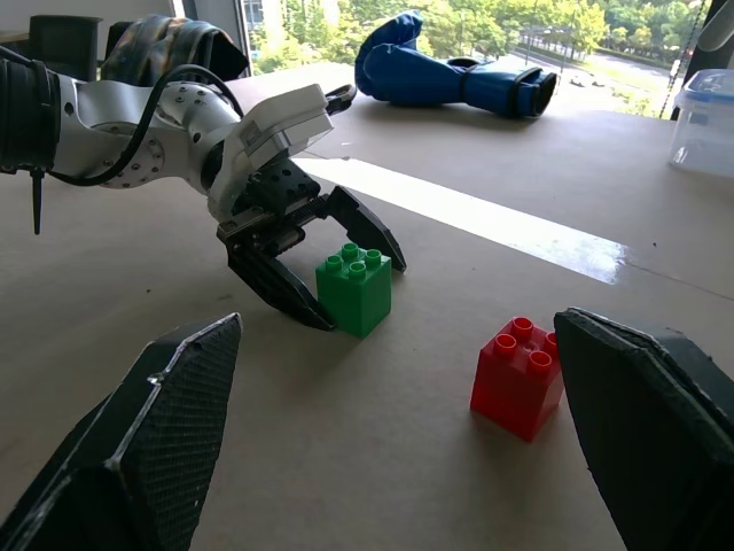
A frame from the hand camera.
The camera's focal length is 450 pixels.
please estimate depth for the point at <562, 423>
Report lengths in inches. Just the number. 7.9
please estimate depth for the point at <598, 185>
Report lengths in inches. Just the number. 16.3
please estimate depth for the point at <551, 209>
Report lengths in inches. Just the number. 14.7
